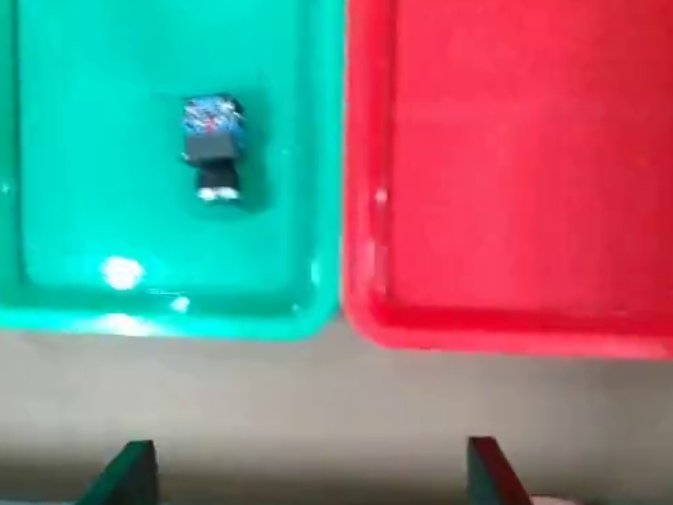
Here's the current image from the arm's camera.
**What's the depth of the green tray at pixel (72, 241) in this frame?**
38.2 cm

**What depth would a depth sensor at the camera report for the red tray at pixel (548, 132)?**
34.1 cm

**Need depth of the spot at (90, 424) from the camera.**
38.8 cm

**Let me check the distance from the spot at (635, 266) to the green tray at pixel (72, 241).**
38.9 cm

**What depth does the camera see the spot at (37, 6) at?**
37.4 cm

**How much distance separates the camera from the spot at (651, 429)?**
34.6 cm

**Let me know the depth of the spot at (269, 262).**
36.6 cm

